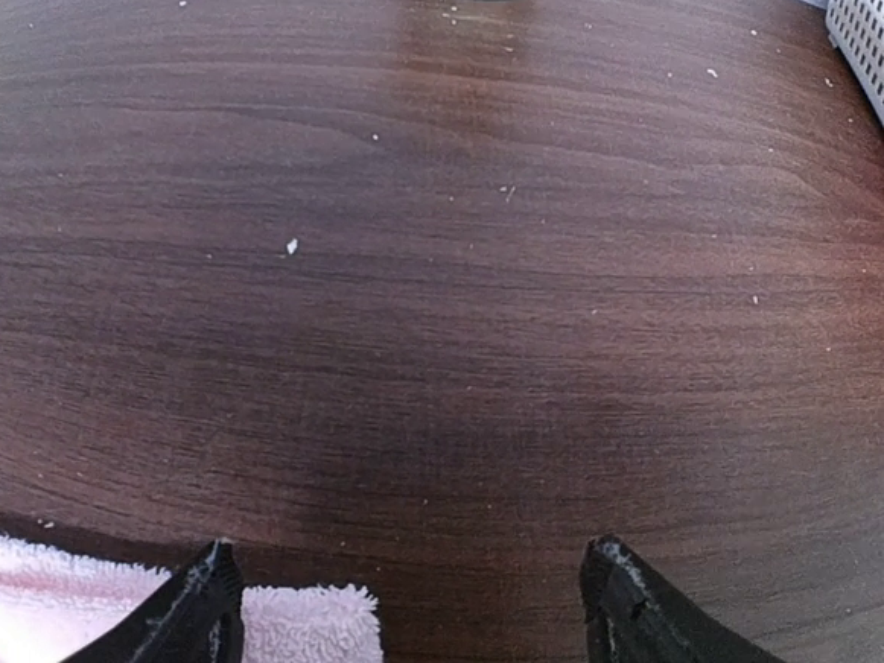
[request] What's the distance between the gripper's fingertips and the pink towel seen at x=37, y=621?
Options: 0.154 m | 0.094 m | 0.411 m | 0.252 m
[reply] 0.094 m
